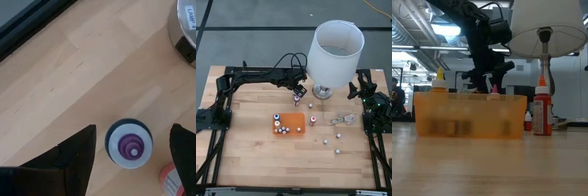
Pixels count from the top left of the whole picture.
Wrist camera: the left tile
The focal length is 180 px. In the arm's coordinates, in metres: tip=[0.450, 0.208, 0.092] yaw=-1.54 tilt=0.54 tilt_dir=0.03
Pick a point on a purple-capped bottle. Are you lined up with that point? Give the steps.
Purple-capped bottle: at (130, 148)
Where the gripper would land: (133, 130)
Gap right in the picture ~ -0.001 m
Gap up in the picture ~ -0.011 m
Picture right, in the arm's axes = (cos(yaw), sin(yaw)) = (cos(-1.54), sin(-1.54)) = (0.031, -1.000)
Picture up, in the arm's axes = (-sin(yaw), cos(yaw)) = (1.000, 0.031)
Move = gap right * picture right + gap up * picture up = -0.001 * (0.031, -1.000) + (-0.011) * (1.000, 0.031) = (-0.011, 0.001) m
Goal = tip + move = (0.450, 0.208) + (-0.011, 0.001) = (0.439, 0.209) m
Length of the move = sqrt((-0.011)**2 + 0.001**2) = 0.011 m
Lined up (within 0.02 m)? 0.011 < 0.02, so yes
